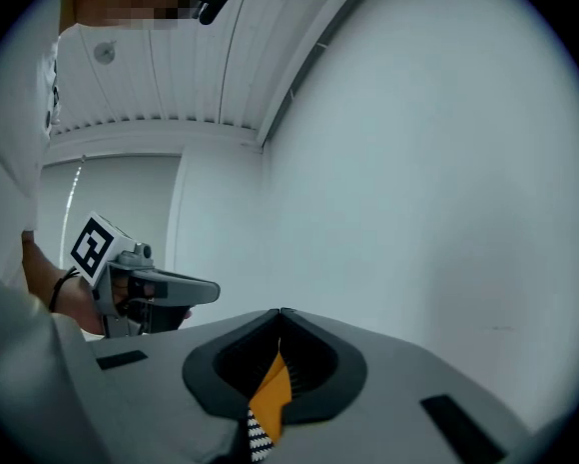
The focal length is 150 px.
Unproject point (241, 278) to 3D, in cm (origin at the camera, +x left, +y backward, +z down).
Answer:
(52.4, -154.3, 50.7)

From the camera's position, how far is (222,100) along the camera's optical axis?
1362 mm

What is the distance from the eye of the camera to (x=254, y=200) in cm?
179.8

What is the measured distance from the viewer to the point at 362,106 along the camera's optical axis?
1.830 feet

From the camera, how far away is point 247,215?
172.2cm

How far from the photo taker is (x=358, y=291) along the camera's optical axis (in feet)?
1.829

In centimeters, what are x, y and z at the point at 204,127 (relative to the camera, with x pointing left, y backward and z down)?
(114.1, -162.1, -142.5)

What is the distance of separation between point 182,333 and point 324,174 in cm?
89.7

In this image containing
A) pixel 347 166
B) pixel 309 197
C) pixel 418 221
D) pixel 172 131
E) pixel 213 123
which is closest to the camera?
pixel 418 221

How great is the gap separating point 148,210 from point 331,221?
2.036 metres

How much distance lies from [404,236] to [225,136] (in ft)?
7.291

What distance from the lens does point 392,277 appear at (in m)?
0.436

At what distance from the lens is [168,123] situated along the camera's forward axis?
141.1 centimetres

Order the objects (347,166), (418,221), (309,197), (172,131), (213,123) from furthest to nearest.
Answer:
1. (213,123)
2. (172,131)
3. (309,197)
4. (347,166)
5. (418,221)

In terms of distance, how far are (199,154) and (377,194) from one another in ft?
6.689

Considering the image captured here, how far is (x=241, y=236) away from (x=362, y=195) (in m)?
1.372

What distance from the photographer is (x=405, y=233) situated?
1.354 ft

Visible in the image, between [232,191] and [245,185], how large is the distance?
0.606 feet

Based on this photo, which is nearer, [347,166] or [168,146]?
[347,166]

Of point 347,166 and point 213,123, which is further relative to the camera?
point 213,123

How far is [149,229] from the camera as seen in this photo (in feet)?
4.460

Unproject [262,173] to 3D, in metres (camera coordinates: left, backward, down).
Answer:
(0.365, -1.924, -0.788)
